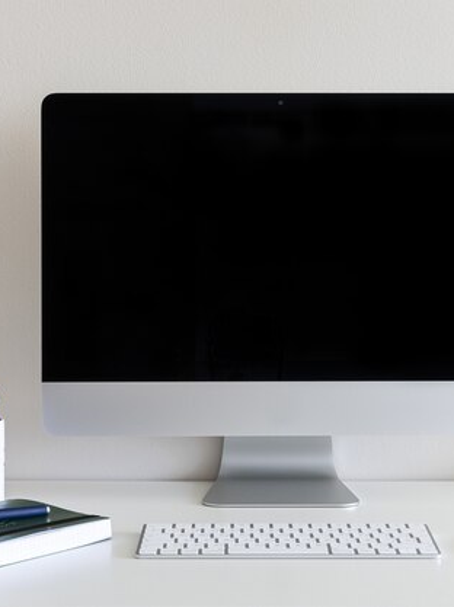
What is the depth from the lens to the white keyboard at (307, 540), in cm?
114.9
